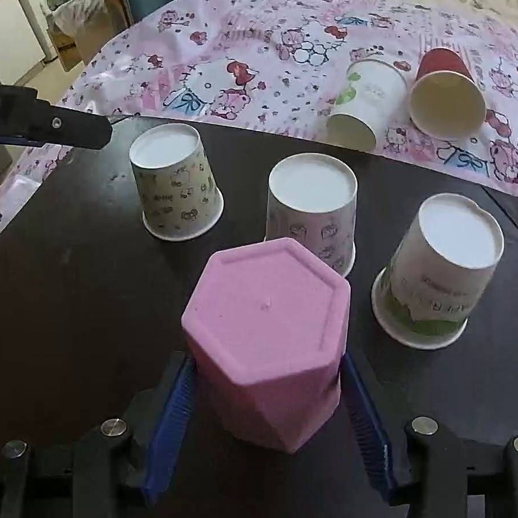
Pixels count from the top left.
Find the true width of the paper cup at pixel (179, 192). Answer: Approximately 2.2 inches.
